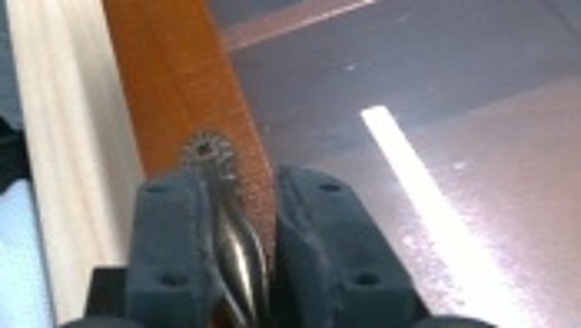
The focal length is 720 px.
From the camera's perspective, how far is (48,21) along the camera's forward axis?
255 millimetres

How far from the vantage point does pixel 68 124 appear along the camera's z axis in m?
0.224

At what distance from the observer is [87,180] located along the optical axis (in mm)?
210

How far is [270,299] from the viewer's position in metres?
0.099

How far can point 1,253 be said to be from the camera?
0.878 feet

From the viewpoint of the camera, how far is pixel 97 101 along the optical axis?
8.98 inches

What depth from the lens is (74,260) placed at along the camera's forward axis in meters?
0.194

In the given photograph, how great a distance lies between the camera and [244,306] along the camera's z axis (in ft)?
0.320
